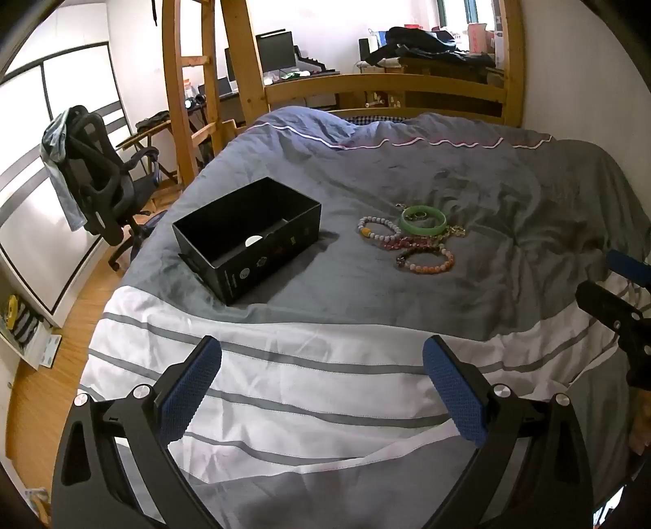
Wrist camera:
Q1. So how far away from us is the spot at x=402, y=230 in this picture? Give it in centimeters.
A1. 36

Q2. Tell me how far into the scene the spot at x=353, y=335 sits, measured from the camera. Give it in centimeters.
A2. 25

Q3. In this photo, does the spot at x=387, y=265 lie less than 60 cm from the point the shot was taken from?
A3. yes

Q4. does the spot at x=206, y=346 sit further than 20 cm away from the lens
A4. no

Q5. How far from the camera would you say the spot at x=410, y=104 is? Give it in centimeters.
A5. 83

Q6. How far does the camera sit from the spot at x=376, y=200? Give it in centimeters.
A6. 41

